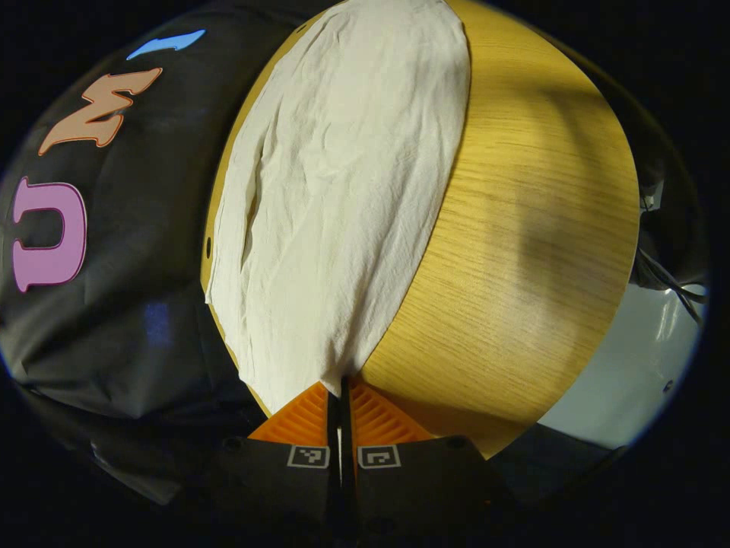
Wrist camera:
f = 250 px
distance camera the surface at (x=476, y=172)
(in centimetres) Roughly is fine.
8 centimetres

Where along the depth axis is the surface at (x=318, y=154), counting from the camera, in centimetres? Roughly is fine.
15 centimetres

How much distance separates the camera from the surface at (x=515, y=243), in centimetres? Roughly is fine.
7 centimetres

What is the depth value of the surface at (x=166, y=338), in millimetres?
509 millimetres

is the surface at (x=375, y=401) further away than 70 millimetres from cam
yes

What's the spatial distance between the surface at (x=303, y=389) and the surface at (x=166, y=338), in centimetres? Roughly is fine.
64 centimetres

